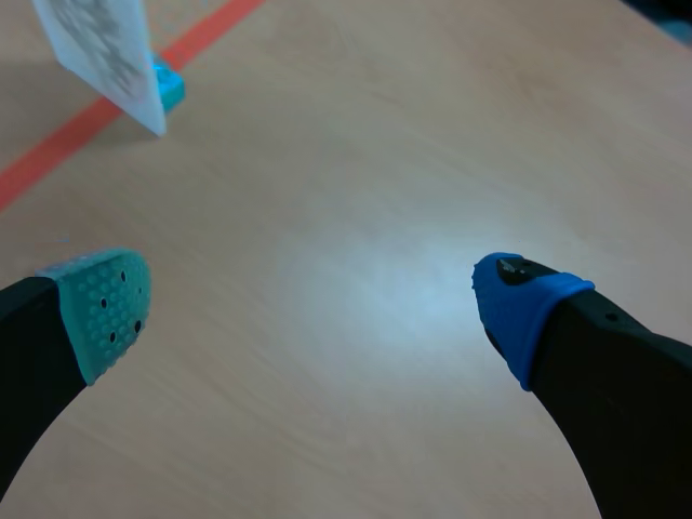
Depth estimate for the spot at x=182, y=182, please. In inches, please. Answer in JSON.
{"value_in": 11.0}
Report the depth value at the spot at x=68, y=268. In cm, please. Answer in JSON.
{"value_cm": 9.0}
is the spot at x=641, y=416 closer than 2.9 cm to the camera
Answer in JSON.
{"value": false}
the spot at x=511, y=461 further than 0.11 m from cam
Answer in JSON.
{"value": true}
